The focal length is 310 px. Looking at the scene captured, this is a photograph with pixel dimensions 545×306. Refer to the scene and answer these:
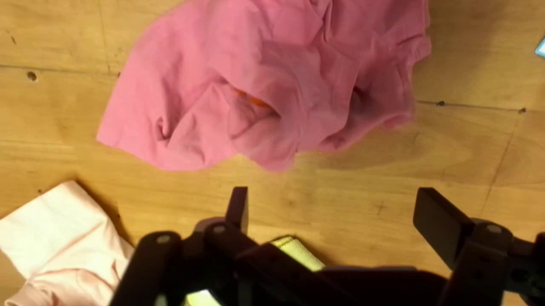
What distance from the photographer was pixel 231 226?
11.6cm

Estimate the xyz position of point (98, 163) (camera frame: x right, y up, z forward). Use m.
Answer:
(-0.187, -0.009, 0.335)

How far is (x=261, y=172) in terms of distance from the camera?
319 mm

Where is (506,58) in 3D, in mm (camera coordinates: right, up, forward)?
(190, 79, 255)

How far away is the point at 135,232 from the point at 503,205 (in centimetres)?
39.4

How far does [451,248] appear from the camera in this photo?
12.9cm

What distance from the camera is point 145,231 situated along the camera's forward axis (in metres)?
0.365

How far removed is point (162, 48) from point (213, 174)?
0.130 metres

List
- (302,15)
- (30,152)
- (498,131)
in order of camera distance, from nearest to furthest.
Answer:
(302,15)
(498,131)
(30,152)

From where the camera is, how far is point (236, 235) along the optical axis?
0.111m

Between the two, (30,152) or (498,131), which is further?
(30,152)

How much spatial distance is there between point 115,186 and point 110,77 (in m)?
0.120

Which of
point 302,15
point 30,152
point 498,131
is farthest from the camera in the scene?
point 30,152

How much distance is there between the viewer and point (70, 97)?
0.308 meters

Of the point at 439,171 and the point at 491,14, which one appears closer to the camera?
the point at 491,14

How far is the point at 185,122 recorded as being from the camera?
291 millimetres

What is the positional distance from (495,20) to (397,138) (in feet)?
0.384

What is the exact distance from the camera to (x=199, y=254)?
110 mm

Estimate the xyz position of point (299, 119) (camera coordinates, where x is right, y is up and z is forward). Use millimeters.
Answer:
(20, 28, 241)

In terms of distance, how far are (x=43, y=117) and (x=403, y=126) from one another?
35.6 centimetres

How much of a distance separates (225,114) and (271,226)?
13.8 centimetres

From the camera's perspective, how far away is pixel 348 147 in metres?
0.299

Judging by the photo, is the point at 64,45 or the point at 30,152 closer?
the point at 64,45
